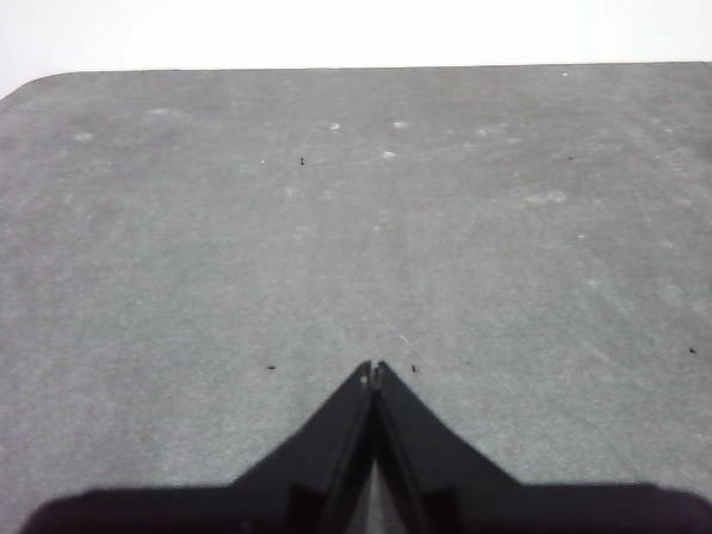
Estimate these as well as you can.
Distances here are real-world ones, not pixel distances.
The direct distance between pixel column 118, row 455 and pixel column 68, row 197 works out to 10.4 in.
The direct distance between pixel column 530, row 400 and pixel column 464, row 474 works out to 7.4 in.
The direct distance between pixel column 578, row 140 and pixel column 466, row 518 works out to 20.2 in.
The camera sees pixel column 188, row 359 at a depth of 11.0 in.
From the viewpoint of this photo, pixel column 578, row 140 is 19.9 in away.
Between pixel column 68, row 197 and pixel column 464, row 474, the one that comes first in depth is pixel column 464, row 474.
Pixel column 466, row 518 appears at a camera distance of 2.1 in.
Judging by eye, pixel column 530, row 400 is 10.0 in from the camera.
